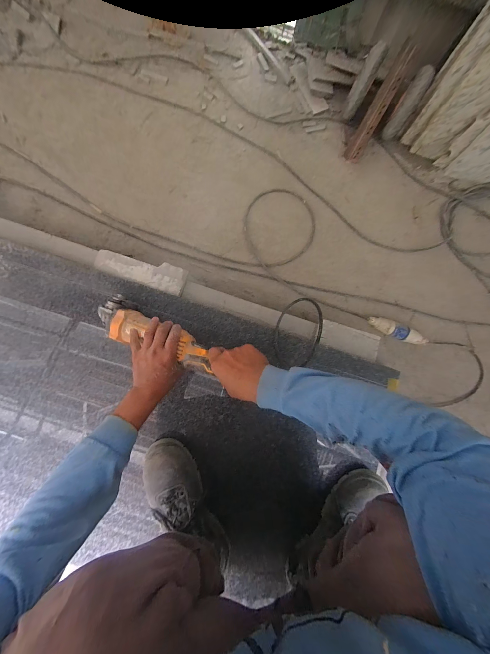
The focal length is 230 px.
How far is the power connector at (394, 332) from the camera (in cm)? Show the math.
Edges: (367, 319), (428, 342)
Physical size ≈ 21.2 cm
Size in the image = √((428 − 367)² + (342 − 319)²) = 65 px
Distance from the camera = focal length × physical size / size in the image = 230 × 21.2 / 65 = 75.0 cm
